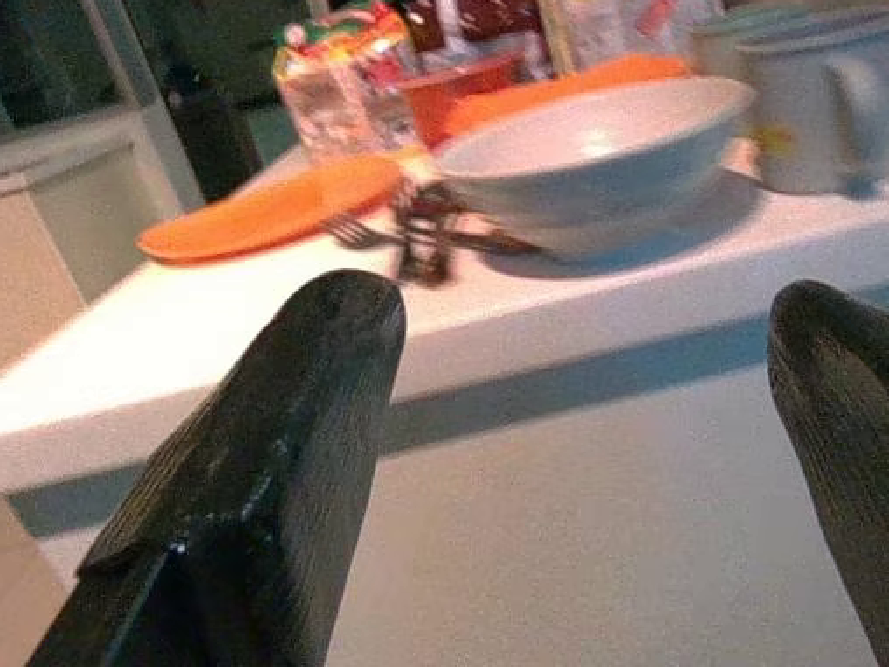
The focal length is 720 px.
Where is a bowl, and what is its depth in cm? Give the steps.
Location: (581, 175)
Endpoints: (483, 212), (735, 121)
Apparent size = √((735 - 483)² + (212 - 121)²) = 268 px
Physical size ≈ 12.1 cm
Distance from the camera = focal length × physical size / apparent size = 720 × 12.1 / 268 = 32.5 cm
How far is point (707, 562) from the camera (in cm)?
41.6
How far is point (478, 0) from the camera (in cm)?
70.0
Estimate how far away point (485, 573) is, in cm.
41.2
